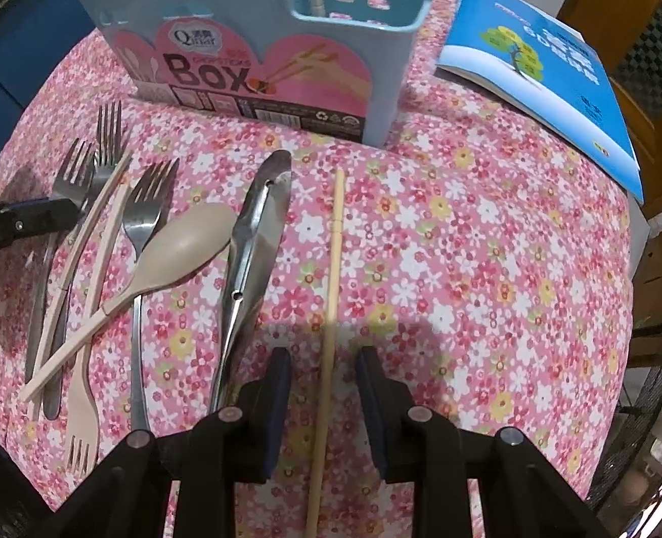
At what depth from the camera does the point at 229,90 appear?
0.138 m

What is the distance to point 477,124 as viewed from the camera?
16.6 cm

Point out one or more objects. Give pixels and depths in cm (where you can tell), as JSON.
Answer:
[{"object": "beige plastic fork", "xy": [82, 412], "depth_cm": 11.0}, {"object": "light-blue utensil box", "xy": [269, 28], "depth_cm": 9.4}, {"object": "loose wooden chopstick", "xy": [333, 281], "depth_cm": 13.0}, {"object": "beige spoon", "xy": [188, 246], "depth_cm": 13.0}, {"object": "blue booklet", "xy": [547, 64]}]

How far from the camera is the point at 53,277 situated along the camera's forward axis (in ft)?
0.426

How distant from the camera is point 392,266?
0.132m

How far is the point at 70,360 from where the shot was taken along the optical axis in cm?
11.8

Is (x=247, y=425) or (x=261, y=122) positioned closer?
(x=247, y=425)

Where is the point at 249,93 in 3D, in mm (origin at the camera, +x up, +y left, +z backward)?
(91, 41, -138)

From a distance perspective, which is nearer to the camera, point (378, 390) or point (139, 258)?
point (378, 390)

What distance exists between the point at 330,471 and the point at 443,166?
6.54 inches

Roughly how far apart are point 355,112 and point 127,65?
15.1 centimetres

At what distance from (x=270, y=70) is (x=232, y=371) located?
5.26 inches

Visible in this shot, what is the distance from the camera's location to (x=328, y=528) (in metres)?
0.101

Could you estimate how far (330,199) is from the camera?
0.141 meters

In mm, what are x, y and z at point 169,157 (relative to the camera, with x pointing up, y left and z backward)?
(63, 90, -149)

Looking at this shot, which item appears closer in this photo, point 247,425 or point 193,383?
point 247,425

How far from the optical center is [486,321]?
12.6 cm

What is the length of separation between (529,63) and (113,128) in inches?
12.24
